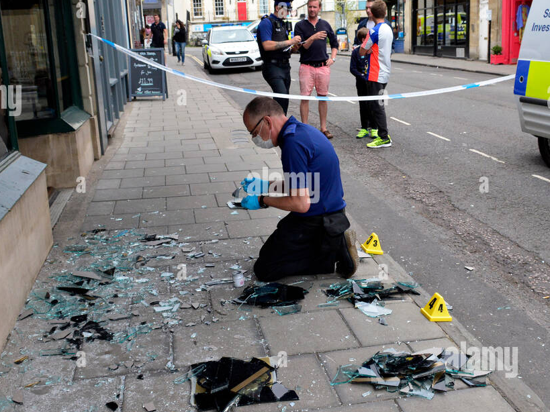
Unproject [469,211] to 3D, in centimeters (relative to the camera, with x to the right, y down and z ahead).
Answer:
(197, 6, 654)

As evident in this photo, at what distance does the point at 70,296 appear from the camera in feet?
14.8

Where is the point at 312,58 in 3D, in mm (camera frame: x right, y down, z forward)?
(587, -2305, 10119)

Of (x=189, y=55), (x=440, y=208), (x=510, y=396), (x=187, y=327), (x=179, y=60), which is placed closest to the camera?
(x=510, y=396)

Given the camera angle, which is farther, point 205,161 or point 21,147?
point 205,161

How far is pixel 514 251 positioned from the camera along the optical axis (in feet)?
17.7

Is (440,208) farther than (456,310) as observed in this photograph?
Yes

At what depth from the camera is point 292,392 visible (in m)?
3.26

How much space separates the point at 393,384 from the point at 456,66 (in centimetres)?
2371

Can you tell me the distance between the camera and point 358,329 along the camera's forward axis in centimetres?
395

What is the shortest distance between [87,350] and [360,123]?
26.8 feet

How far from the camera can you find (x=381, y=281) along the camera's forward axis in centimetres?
466

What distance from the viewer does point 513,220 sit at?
6176 mm

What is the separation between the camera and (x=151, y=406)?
316 cm

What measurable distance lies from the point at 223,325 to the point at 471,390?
5.10 ft

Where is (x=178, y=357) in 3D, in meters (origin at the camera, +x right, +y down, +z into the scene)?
(-0.54, 0.86, 3.66)

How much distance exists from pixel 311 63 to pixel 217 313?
6.72 metres

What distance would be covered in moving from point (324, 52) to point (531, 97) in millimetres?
3545

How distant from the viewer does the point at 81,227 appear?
6.10 metres

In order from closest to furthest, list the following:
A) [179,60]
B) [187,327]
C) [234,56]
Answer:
[187,327] < [234,56] < [179,60]

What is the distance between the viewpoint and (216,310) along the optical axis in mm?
4276

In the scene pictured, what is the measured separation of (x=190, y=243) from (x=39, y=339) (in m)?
1.88

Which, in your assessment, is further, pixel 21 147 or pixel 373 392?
pixel 21 147
